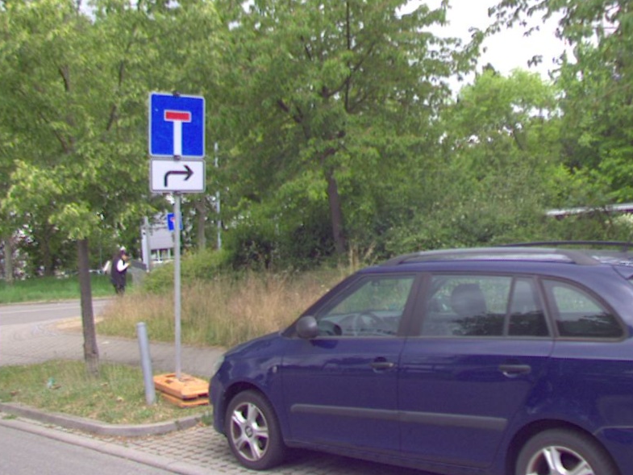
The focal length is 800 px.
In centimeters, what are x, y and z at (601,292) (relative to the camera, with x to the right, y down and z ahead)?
(151, 28, 419)

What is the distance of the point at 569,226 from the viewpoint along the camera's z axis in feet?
33.4

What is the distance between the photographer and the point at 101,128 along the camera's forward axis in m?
9.10

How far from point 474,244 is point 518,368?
6.40 m

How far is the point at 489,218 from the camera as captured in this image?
1101 centimetres

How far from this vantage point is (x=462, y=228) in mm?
10899

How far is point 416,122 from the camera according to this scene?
1275cm

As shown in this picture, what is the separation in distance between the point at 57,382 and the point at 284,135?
5589 millimetres

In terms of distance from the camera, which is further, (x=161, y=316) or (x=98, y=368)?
(x=161, y=316)

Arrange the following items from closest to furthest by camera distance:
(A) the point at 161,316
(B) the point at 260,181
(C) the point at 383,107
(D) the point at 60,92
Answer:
(D) the point at 60,92
(B) the point at 260,181
(C) the point at 383,107
(A) the point at 161,316

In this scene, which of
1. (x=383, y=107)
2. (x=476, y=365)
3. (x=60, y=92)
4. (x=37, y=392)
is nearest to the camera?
(x=476, y=365)

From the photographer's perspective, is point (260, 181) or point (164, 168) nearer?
point (164, 168)

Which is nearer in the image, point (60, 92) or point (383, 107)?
point (60, 92)

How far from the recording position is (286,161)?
43.3 ft

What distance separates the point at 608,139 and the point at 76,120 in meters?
54.1

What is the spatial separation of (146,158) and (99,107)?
0.88 m

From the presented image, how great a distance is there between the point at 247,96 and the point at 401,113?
3973mm

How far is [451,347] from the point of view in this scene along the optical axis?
4.60m

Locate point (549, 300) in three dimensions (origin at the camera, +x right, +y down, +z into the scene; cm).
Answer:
(128, 33, 433)

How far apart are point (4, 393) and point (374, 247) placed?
544 cm

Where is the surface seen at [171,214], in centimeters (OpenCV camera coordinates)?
(-163, -25, 917)

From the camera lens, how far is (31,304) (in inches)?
1319

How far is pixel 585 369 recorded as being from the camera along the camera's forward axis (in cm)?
405
